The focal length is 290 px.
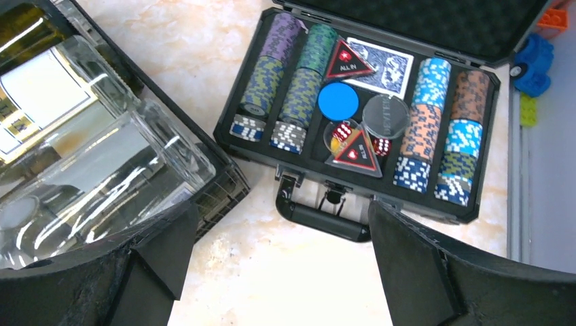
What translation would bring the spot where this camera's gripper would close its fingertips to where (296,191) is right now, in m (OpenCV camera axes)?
(0.015, 0.015, 0.248)

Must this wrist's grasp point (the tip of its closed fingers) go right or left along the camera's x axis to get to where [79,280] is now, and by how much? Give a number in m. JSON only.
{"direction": "left", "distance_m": 0.043}

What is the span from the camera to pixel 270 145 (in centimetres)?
35.9

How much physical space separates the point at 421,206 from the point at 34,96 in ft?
1.262

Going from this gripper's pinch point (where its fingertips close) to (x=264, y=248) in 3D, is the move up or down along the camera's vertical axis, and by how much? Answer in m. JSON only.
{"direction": "down", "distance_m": 0.089}

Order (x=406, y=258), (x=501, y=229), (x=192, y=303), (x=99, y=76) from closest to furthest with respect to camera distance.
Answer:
(x=406, y=258) → (x=99, y=76) → (x=192, y=303) → (x=501, y=229)

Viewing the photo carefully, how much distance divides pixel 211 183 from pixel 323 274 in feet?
0.686

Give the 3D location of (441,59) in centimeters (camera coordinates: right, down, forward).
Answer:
(19.6, -13.6, 37.4)

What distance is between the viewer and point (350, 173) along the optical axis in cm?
35.6

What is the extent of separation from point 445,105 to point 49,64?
41.5 cm

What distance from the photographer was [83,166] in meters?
0.208

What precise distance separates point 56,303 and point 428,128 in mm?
370

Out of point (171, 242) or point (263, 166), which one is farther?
point (263, 166)

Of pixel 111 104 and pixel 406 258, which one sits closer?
pixel 406 258

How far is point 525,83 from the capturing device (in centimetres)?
45.2

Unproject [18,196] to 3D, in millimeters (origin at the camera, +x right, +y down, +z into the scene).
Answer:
(-187, 22, 200)

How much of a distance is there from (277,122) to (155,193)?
175mm

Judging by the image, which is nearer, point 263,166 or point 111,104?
point 111,104

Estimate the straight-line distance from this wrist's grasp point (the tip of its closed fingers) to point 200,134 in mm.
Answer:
127

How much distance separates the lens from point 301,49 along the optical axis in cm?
38.8

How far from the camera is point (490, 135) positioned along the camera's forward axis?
369mm

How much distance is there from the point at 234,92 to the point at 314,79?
10.3cm

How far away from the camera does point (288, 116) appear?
35.3cm

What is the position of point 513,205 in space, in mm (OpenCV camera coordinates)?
(327, 59, 421)

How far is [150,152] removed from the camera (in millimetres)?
219

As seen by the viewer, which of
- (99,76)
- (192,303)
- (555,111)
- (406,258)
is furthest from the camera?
(555,111)

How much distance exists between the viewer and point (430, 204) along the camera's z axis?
1.141 ft
